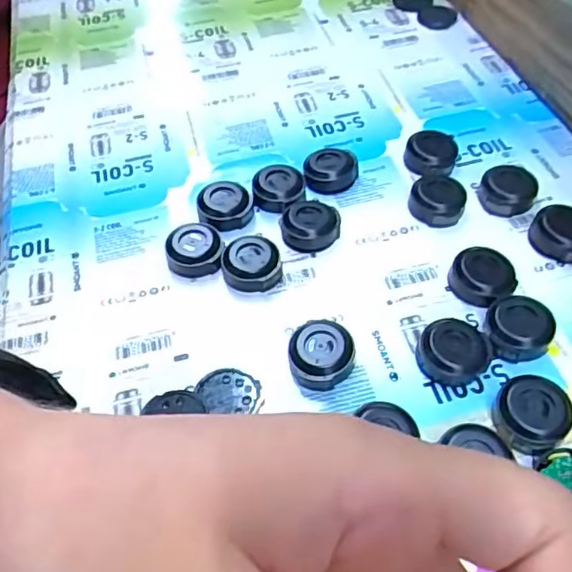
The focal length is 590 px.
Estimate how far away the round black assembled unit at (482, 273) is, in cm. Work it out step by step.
Edges: (447, 282), (517, 282)
Real span ≈ 3.4 cm
Span in the image = 517 - 447 = 70 px
Depth = focal length · real span / span in the image = 590 · 3.4 / 70 = 28.7 cm
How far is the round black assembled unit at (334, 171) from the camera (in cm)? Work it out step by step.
Edges: (303, 171), (358, 171)
Real span ≈ 3.2 cm
Span in the image = 358 - 303 = 55 px
Depth = focal length · real span / span in the image = 590 · 3.2 / 55 = 34.3 cm
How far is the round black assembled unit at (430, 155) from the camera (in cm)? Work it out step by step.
Edges: (403, 153), (458, 153)
Real span ≈ 3.2 cm
Span in the image = 458 - 403 = 55 px
Depth = focal length · real span / span in the image = 590 · 3.2 / 55 = 34.3 cm
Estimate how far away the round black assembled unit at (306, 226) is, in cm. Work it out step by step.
Edges: (279, 224), (341, 223)
Real span ≈ 3.3 cm
Span in the image = √((341 - 279)² + (224 - 223)²) = 62 px
Depth = focal length · real span / span in the image = 590 · 3.3 / 62 = 31.4 cm
